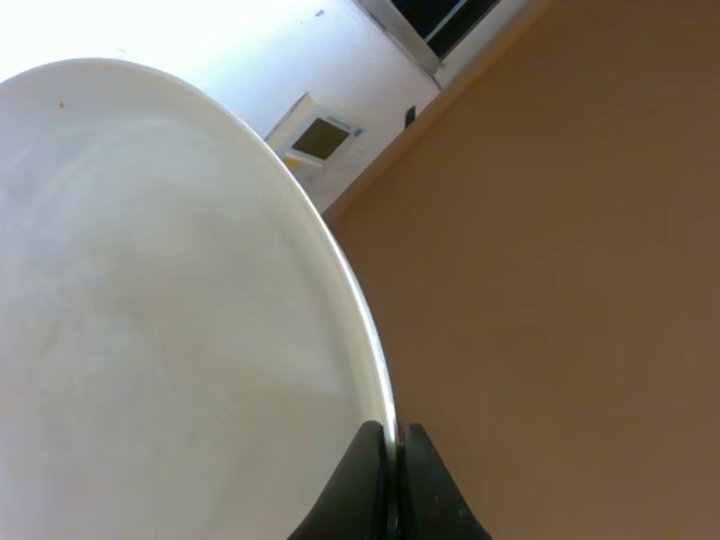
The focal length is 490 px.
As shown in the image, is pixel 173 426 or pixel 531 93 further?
pixel 531 93

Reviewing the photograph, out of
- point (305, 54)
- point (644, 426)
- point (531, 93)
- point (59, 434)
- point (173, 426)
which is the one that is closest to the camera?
point (173, 426)

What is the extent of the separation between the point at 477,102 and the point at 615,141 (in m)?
0.212

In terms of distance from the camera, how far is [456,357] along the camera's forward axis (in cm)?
73.9

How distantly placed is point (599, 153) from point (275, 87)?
43.7cm

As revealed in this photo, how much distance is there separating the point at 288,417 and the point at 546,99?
0.697m

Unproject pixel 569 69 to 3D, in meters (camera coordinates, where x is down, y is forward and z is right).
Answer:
(-0.285, 0.669, 0.298)

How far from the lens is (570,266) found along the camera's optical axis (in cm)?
66.5

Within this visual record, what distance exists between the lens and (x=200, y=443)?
0.437 feet

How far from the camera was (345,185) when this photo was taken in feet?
2.661

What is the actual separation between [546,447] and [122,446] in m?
0.651

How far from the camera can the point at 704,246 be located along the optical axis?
0.581m

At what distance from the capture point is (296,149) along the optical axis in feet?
2.103

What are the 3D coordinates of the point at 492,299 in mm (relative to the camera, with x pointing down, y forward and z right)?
(44, 719, 200)

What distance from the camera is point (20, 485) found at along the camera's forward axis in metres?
0.166

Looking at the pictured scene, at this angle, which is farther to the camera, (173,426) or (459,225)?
(459,225)

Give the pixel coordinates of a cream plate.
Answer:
(140,300)

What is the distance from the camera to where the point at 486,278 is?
0.724 m
